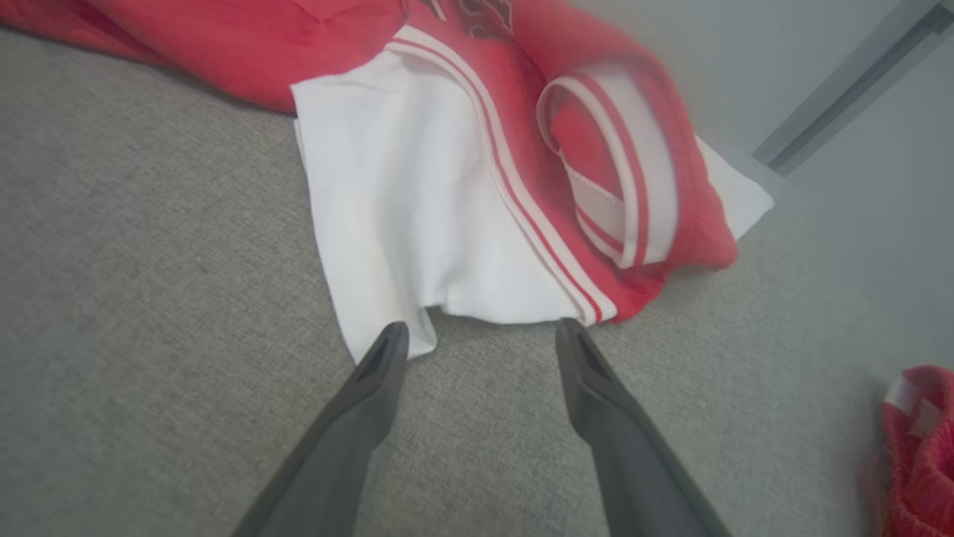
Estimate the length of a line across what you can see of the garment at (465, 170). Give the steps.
True size ≈ 13.3 cm
Opposite edges: (310, 197), (691, 131)
Apparent size = √((691 - 310)² + (197 - 131)²) = 387 px
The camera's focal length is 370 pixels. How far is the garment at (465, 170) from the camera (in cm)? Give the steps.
Depth = focal length × true size / apparent size = 370 × 13.3 / 387 = 12.7 cm
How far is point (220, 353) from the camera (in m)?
0.106
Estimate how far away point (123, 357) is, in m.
0.100
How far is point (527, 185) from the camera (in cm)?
14.3
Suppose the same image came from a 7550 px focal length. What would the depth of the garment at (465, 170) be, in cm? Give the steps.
Depth = focal length × true size / apparent size = 7550 × 13.3 / 387 = 259.5 cm
